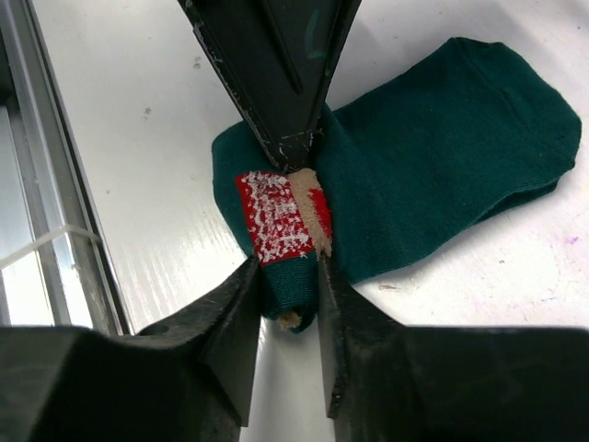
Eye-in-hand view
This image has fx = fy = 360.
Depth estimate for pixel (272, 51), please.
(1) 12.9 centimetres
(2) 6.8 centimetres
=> (1) 12.9 centimetres
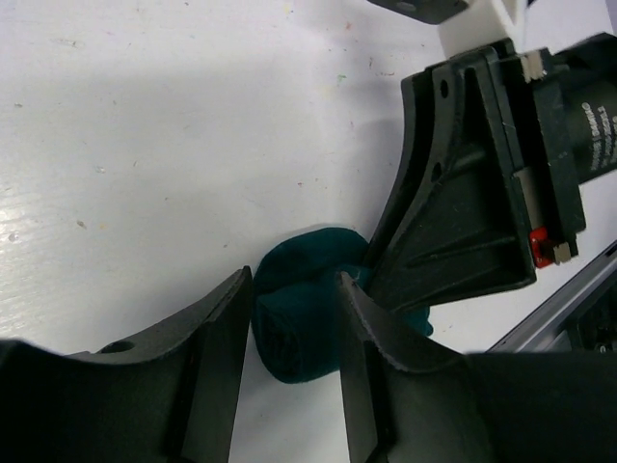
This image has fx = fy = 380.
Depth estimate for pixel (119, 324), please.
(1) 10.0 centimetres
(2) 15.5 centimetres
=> (2) 15.5 centimetres
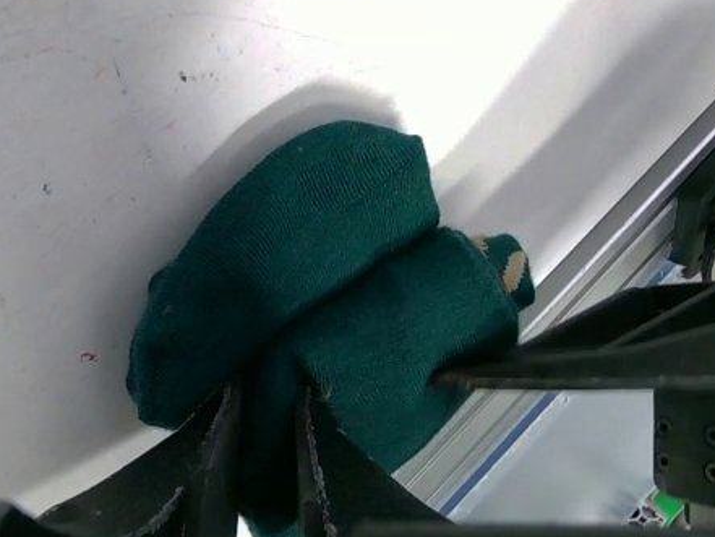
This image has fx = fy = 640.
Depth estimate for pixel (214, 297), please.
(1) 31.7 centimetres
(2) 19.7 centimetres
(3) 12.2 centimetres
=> (3) 12.2 centimetres
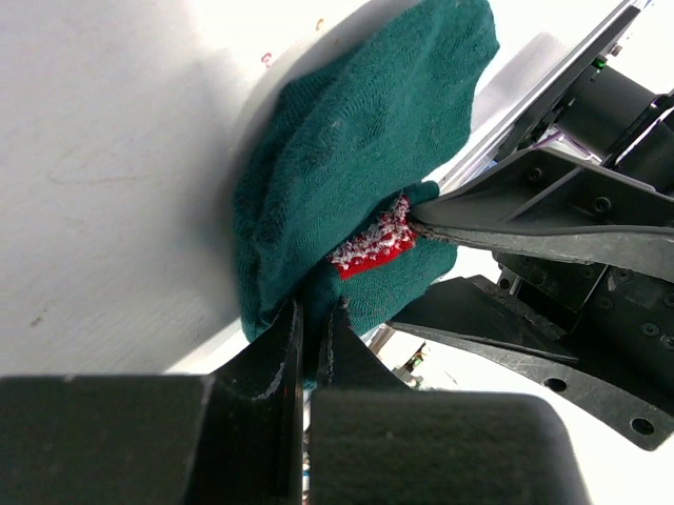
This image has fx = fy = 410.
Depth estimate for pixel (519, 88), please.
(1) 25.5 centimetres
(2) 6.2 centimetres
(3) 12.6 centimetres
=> (1) 25.5 centimetres
